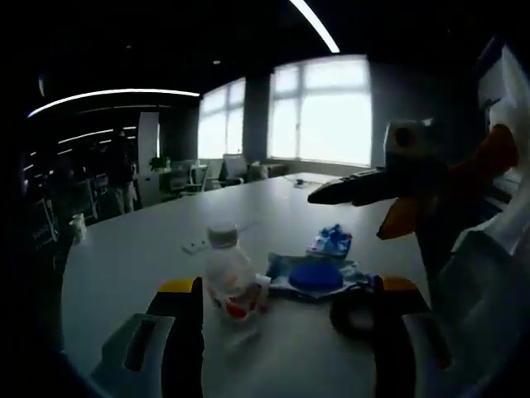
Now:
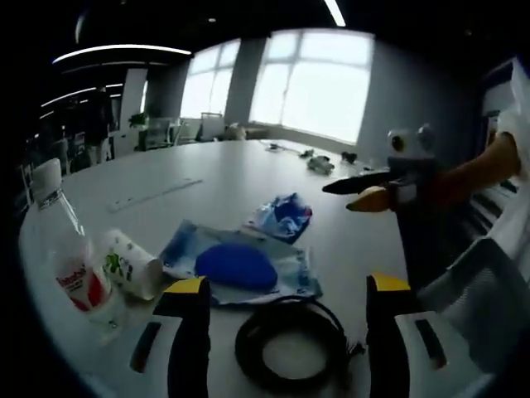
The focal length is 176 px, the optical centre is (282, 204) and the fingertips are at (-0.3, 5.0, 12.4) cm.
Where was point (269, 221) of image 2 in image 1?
[327, 246]
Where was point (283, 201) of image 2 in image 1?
[331, 231]
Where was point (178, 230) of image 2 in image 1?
[270, 260]
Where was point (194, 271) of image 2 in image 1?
[289, 283]
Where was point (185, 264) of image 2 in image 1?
[282, 280]
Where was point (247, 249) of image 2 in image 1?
[321, 265]
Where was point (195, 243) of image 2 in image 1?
[284, 266]
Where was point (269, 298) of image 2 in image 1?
[344, 289]
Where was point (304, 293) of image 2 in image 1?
[361, 282]
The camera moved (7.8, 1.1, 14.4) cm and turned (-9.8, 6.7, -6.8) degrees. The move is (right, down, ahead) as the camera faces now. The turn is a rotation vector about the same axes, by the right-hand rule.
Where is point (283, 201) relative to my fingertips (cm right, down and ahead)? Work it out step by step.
In image 1: (331, 231)
Lens distortion: too large to triangulate
Estimated depth: about 37.8 cm
Right of the camera: about 0.3 cm
Down from the camera: about -0.5 cm
From the fingertips = (right, down, depth) - fingertips = (0.3, -0.5, 37.8) - (-0.3, 5.0, 12.4) = (0.6, -5.5, 25.4) cm
Would the fingertips close on that exact spot? no
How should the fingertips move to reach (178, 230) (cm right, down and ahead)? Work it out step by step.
In image 1: (270, 260)
Lens distortion: too large to triangulate
Estimated depth: about 22.8 cm
Right of the camera: about -15.5 cm
Down from the camera: about 4.0 cm
From the fingertips = (right, down, depth) - fingertips = (-15.5, 4.0, 22.8) - (-0.3, 5.0, 12.4) = (-15.2, -1.0, 10.4) cm
Would the fingertips close on that exact spot? no
